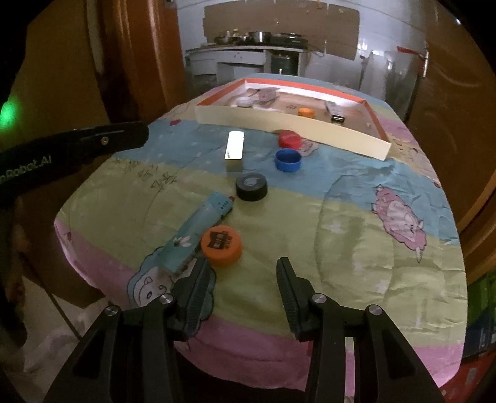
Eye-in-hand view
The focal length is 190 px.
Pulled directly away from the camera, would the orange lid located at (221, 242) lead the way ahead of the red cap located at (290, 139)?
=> No
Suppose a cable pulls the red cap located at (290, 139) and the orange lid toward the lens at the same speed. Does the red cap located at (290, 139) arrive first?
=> No
